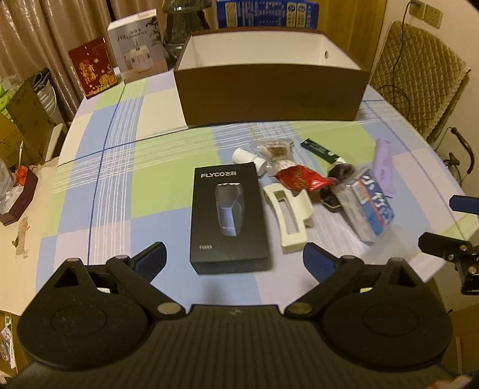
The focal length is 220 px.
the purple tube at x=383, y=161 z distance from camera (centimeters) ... 30
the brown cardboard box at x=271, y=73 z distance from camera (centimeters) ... 31
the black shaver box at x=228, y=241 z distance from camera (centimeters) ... 22
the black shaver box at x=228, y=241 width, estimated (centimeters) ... 8
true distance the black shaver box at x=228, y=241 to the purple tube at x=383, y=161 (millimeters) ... 276
